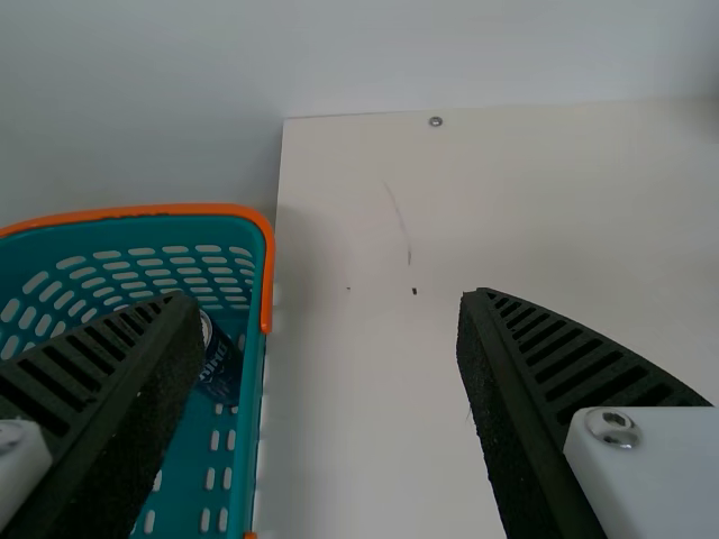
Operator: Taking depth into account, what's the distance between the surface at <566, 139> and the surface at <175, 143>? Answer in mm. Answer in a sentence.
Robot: Between the surface at <566, 139> and the surface at <175, 143>, the distance is 444 millimeters.
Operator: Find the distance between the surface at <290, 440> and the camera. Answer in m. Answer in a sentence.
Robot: The surface at <290, 440> appears at a camera distance of 0.332 meters.
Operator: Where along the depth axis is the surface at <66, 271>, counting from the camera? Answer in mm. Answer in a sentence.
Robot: The depth of the surface at <66, 271> is 430 millimeters.
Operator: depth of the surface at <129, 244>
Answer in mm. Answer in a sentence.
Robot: From the lens, the surface at <129, 244> is about 419 millimeters away.
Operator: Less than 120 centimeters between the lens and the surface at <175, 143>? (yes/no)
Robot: Yes.
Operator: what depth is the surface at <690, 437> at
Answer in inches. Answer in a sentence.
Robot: Along the camera's viewing axis, the surface at <690, 437> is 2.5 inches out.
